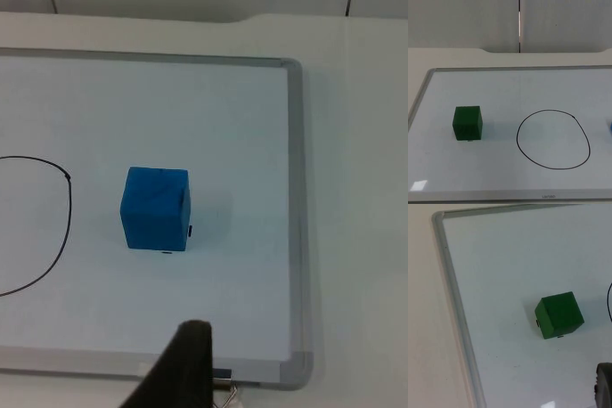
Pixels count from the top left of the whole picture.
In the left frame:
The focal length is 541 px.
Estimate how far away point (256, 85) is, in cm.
61.0
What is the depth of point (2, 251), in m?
0.461
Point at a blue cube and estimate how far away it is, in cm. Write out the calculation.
Position in the image: (157, 207)
Opposite edges: (154, 250), (158, 169)
Span in the image = sqrt((158 - 154)^2 + (250 - 169)^2) = 81 px
True span: about 6.9 cm
Depth = focal length * true span / span in the image = 541 * 6.9 / 81 = 46.1 cm
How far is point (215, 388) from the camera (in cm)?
38.7
